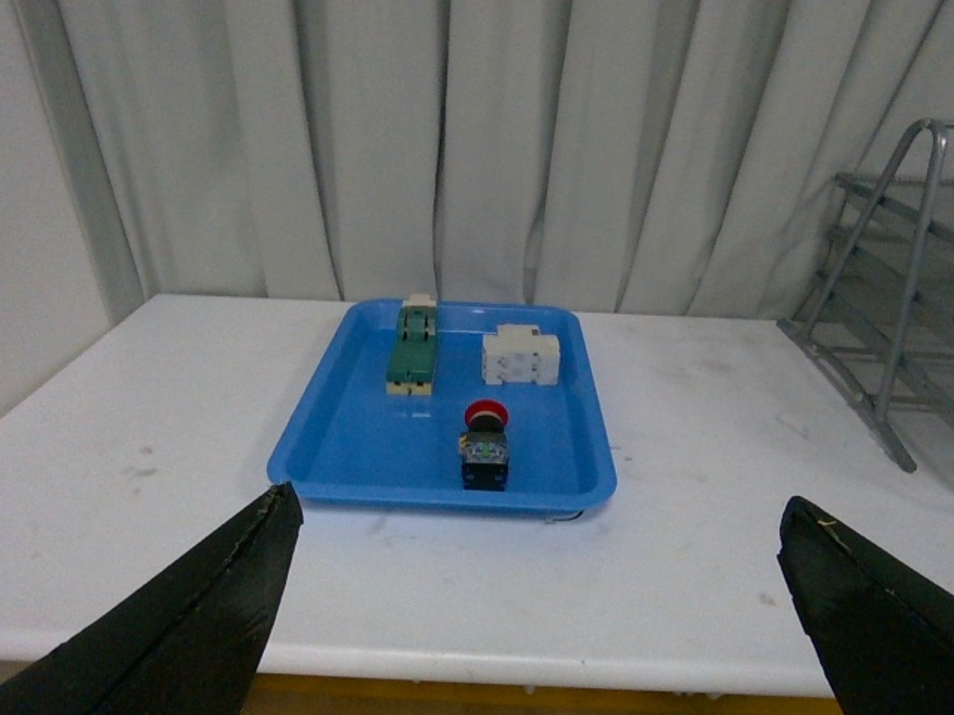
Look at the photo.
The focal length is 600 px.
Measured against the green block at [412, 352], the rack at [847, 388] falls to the right in the image.
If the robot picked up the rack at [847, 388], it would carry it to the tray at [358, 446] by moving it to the left in the frame.
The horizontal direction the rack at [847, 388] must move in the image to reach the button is left.
